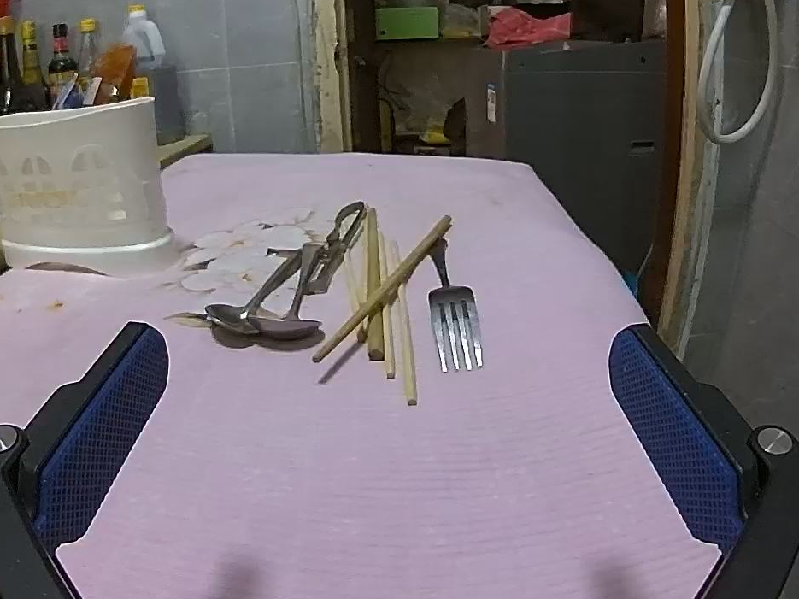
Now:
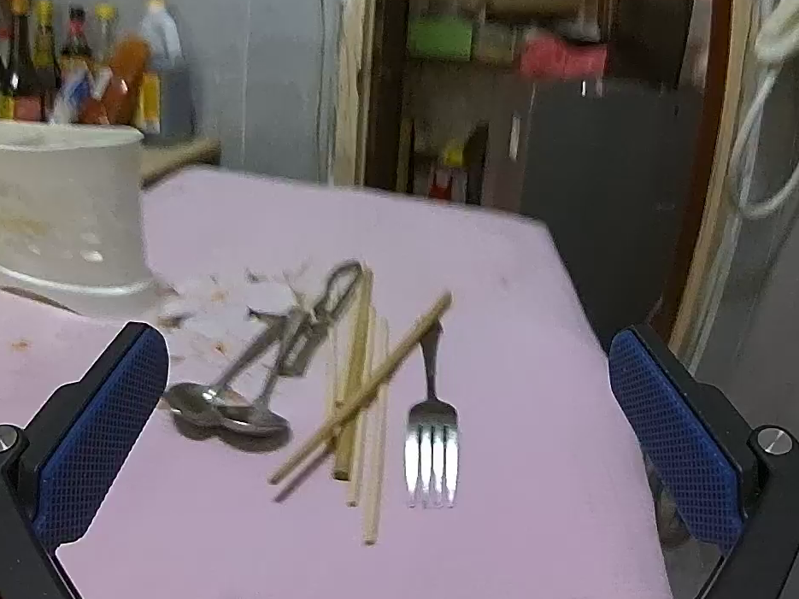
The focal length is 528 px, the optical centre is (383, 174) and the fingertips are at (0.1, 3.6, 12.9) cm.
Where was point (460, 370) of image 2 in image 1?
[468, 267]
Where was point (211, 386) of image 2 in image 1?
[243, 307]
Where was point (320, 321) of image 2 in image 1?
[334, 249]
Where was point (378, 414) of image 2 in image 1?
[401, 305]
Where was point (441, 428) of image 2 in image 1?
[461, 303]
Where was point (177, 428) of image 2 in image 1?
[217, 340]
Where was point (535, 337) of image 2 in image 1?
[532, 239]
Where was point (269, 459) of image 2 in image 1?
[307, 352]
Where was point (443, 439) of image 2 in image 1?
[464, 313]
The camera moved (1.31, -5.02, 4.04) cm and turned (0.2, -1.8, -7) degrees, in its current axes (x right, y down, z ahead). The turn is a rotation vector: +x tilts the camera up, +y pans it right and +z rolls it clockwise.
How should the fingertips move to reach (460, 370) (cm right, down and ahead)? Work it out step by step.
Same point in image 1: (468, 267)
Lens distortion: too large to triangulate
Depth by eye: about 31.5 cm
Right of the camera: about 4.9 cm
Down from the camera: about 12.4 cm
Offset = (right, down, depth) - fingertips = (4.9, 12.4, 31.5) - (0.1, 3.6, 12.9) = (4.8, 8.8, 18.6) cm
Between the fingers? no
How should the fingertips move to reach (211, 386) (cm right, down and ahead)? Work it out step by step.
Same point in image 1: (243, 307)
Lens distortion: too large to triangulate
Depth by eye: about 27.6 cm
Right of the camera: about -10.0 cm
Down from the camera: about 12.3 cm
Offset = (right, down, depth) - fingertips = (-10.0, 12.3, 27.6) - (0.1, 3.6, 12.9) = (-10.1, 8.7, 14.7) cm
Between the fingers? no
